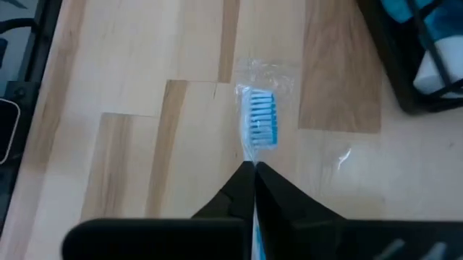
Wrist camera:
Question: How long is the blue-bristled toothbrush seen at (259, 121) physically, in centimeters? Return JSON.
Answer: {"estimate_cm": 3.7}

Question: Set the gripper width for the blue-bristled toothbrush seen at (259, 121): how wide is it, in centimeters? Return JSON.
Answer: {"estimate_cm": 2.2}

